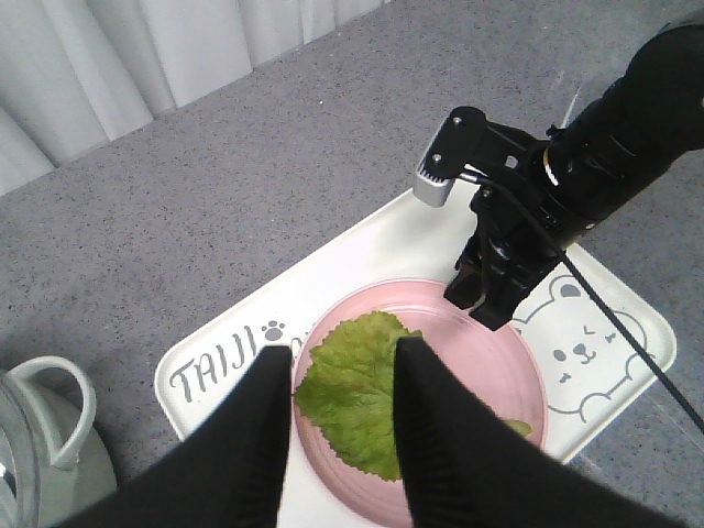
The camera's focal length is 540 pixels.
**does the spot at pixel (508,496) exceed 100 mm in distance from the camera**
no

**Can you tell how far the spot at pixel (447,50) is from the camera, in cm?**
65.5 cm

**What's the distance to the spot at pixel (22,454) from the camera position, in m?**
0.318 m

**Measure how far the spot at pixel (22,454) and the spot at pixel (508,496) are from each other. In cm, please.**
33.6 cm

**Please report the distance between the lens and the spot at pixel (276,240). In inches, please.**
20.8 in

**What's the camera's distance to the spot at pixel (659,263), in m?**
0.494 m

